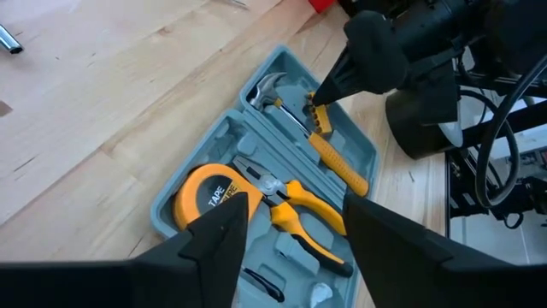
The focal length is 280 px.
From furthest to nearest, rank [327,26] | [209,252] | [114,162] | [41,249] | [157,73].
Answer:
[327,26]
[157,73]
[114,162]
[41,249]
[209,252]

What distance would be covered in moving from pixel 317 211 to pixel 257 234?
0.076 m

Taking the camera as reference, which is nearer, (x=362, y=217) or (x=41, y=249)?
(x=362, y=217)

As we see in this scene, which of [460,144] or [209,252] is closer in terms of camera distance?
[209,252]

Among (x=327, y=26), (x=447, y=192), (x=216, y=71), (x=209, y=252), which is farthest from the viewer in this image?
(x=447, y=192)

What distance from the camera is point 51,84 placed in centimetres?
18.5

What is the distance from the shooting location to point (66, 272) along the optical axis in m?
0.033

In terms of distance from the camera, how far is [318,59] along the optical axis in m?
0.417

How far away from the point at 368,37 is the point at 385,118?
1.059 ft

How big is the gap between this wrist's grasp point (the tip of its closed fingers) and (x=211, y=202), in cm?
10.9

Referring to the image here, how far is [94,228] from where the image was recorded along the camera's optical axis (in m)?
0.175

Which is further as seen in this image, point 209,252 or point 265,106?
point 265,106

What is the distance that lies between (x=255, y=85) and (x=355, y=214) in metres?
0.211

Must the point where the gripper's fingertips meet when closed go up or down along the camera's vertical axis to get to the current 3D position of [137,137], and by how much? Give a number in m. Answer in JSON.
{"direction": "up", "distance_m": 0.034}

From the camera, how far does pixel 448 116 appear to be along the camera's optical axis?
26.6cm

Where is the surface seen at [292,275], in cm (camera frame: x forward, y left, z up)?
(24.8, -1.5, -10.6)

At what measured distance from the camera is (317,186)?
28.8cm

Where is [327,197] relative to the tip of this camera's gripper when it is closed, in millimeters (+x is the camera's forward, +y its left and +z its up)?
(184, -45, -24)

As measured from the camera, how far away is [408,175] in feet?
1.585

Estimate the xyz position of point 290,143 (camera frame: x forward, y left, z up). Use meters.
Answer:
(0.282, -0.014, 0.013)

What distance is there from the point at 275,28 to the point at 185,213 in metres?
0.288

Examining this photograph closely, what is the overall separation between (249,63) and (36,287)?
309mm

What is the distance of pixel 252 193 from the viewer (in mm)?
227

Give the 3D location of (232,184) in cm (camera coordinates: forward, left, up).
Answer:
(21.7, 3.4, -2.2)

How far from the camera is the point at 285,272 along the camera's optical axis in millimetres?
244

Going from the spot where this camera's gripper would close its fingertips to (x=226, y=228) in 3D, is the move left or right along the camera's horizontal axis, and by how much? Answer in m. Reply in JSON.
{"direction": "left", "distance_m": 0.023}

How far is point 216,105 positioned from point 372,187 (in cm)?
22.2
